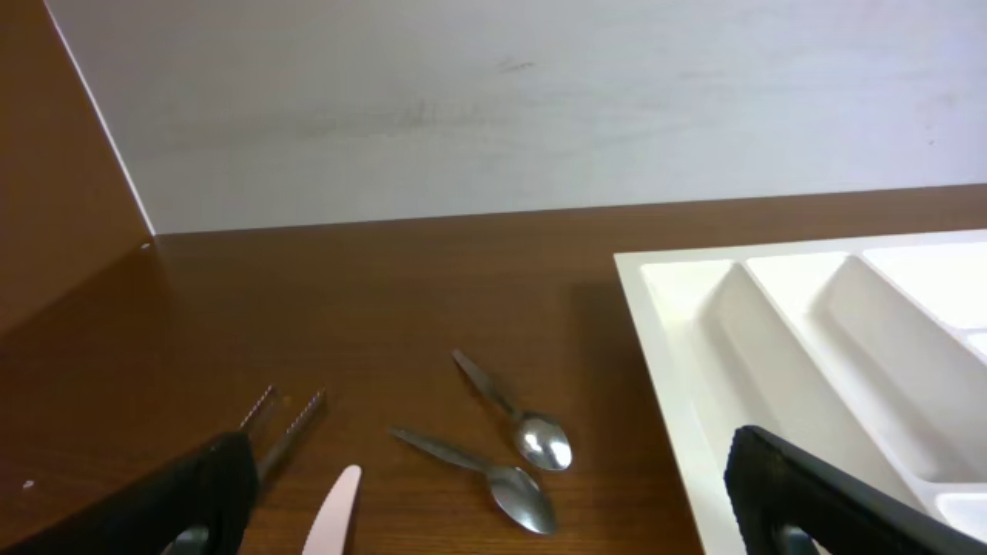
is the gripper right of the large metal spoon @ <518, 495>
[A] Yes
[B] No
B
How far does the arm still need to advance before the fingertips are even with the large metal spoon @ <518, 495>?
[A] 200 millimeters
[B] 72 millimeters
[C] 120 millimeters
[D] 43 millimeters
C
